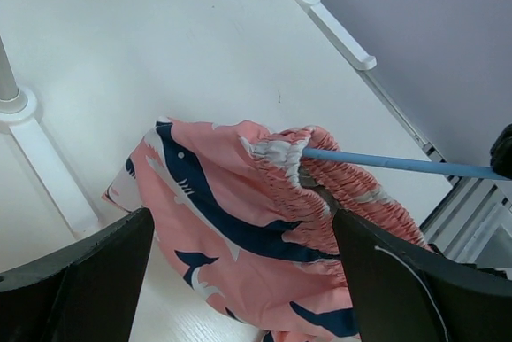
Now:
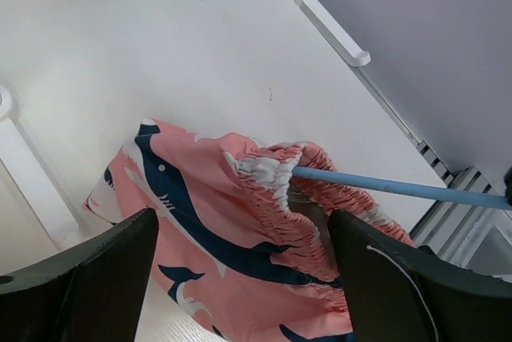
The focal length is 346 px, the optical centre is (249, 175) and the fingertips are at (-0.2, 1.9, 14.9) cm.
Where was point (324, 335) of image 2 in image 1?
[332, 310]
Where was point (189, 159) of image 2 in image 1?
[207, 144]
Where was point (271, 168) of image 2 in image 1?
[283, 150]
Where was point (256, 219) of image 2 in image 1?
[269, 198]
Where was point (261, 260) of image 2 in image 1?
[273, 239]
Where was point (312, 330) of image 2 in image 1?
[320, 305]
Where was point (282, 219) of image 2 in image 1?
[294, 195]
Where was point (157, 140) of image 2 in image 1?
[178, 129]
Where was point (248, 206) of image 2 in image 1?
[262, 187]
